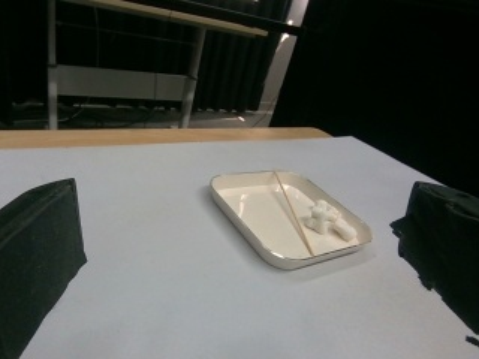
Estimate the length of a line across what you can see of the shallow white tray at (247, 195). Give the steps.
Physical size ≈ 15.6 cm
Opposite edges: (227, 174), (334, 256)
Size in the image = √((334 − 227)² + (256 − 174)²) = 135 px
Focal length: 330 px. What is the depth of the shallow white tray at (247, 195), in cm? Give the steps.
Distance from the camera = focal length × physical size / size in the image = 330 × 15.6 / 135 = 38.1 cm
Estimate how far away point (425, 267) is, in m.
0.08
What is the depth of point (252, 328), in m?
0.24
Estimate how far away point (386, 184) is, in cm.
53.0
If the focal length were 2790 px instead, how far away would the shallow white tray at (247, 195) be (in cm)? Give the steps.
Distance from the camera = focal length × physical size / size in the image = 2790 × 15.6 / 135 = 322.4 cm
